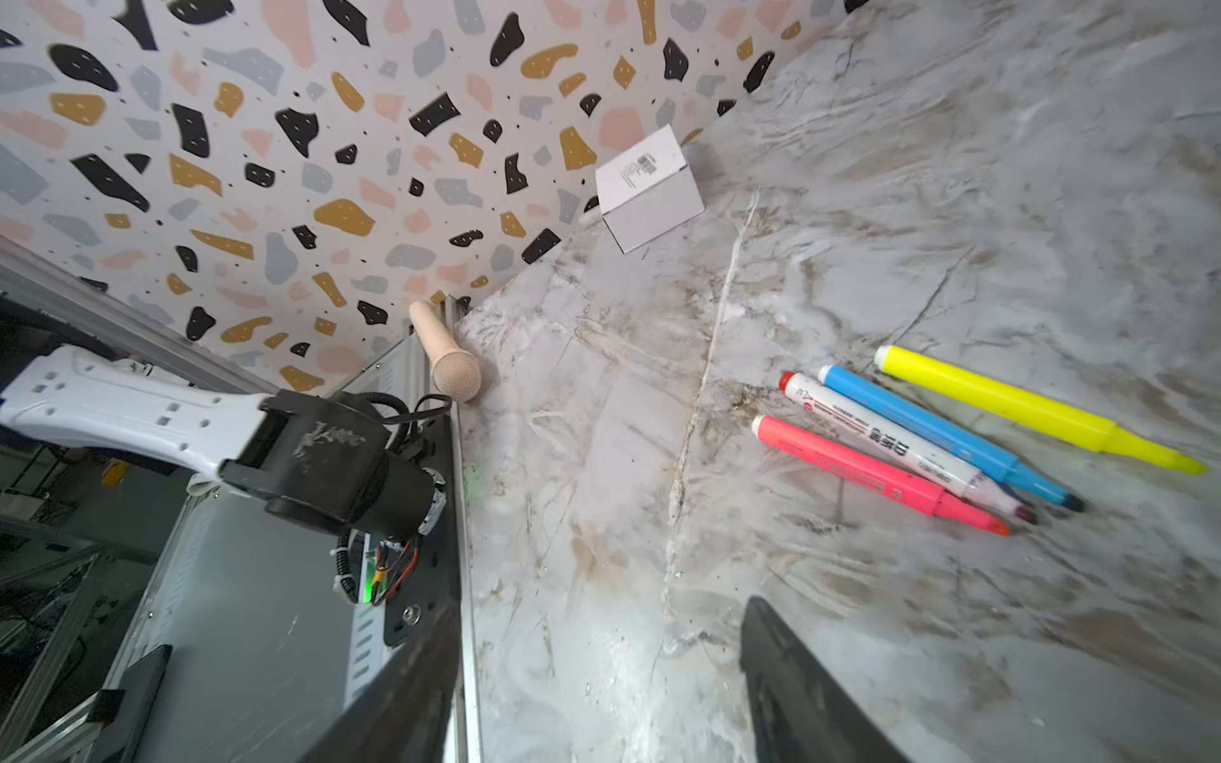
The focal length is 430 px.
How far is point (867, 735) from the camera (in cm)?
6.1
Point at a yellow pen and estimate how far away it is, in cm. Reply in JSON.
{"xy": [1057, 419], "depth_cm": 19.8}
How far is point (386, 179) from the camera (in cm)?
50.6
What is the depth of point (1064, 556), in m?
0.183
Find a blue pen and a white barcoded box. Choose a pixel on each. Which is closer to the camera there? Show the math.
Blue pen: at (968, 446), depth ≈ 20.8 cm
White barcoded box: at (650, 199), depth ≈ 41.1 cm
Depths: 20.8 < 41.1
Answer: blue pen
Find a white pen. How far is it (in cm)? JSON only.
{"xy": [926, 459], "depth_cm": 21.2}
